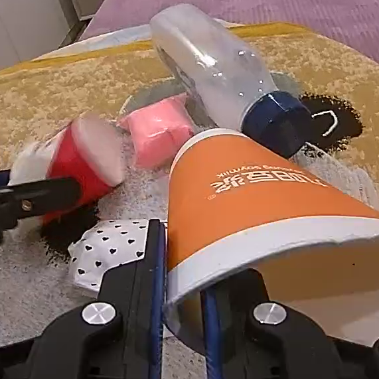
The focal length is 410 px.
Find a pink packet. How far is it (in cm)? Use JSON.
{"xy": [158, 130], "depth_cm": 26.8}
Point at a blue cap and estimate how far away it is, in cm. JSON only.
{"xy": [280, 123], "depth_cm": 22.1}
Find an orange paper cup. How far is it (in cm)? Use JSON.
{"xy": [271, 210], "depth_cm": 10.3}
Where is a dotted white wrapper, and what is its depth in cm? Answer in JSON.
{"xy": [112, 243], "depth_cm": 21.1}
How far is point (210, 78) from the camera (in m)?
0.26
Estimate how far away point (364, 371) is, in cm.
6.7
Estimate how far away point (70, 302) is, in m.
0.21
